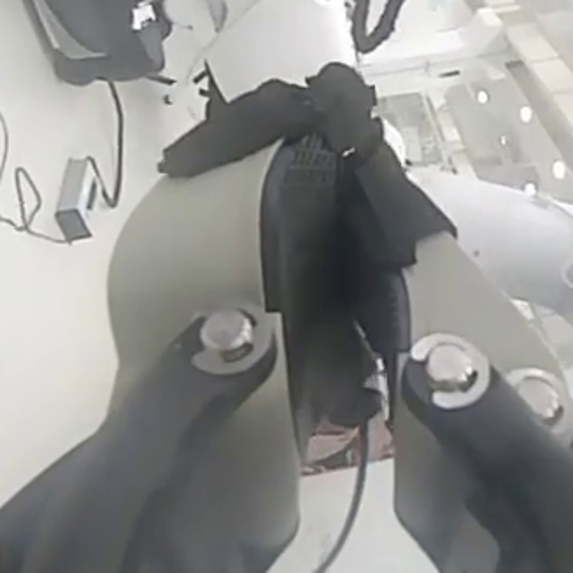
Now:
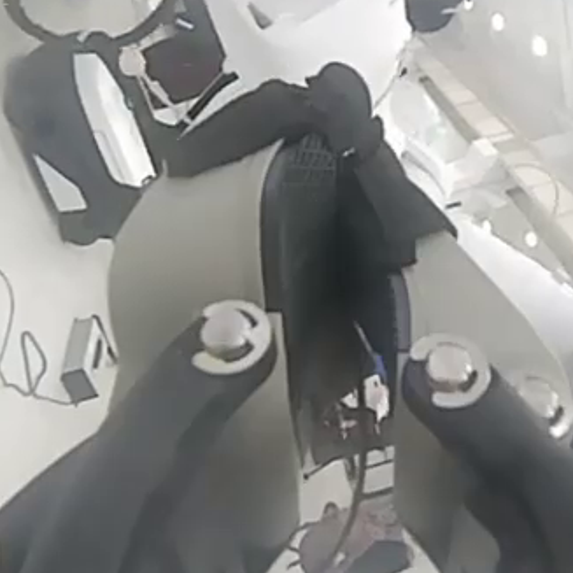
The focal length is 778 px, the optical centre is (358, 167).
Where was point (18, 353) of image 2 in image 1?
[12, 188]
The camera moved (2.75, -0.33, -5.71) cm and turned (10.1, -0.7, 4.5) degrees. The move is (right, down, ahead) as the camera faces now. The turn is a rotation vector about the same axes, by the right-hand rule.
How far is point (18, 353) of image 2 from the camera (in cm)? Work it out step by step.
Same point in image 1: (12, 188)
Lens distortion: small
Without the rotation = (12, 188) rotated by (-10.1, 0.7, -4.5) degrees = (24, 354)
Shift in x = 24 - 18 = 6 px, too small to triangulate
Depth ~ 211.3 cm
